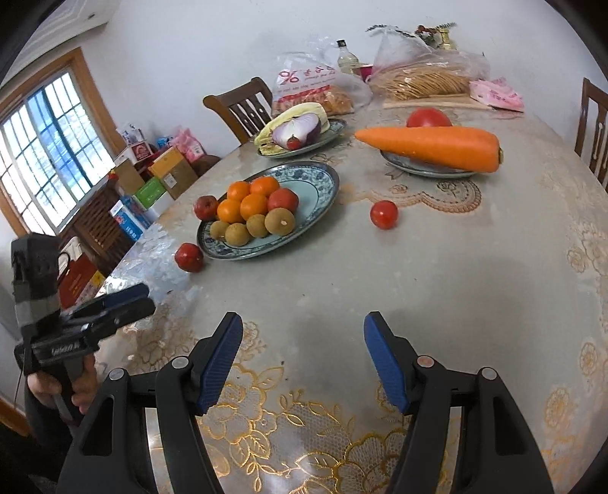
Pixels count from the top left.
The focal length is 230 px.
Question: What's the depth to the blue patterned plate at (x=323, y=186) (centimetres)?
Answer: Its depth is about 25.5 centimetres.

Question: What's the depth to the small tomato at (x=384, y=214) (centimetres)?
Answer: Its depth is about 18.1 centimetres.

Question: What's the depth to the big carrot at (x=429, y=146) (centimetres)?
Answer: Its depth is about 18.9 centimetres.

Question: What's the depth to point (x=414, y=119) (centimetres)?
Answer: Its depth is about 23.6 centimetres.

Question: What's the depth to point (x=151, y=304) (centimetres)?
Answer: Its depth is about 16.9 centimetres.

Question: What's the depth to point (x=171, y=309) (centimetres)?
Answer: Its depth is about 21.3 centimetres.

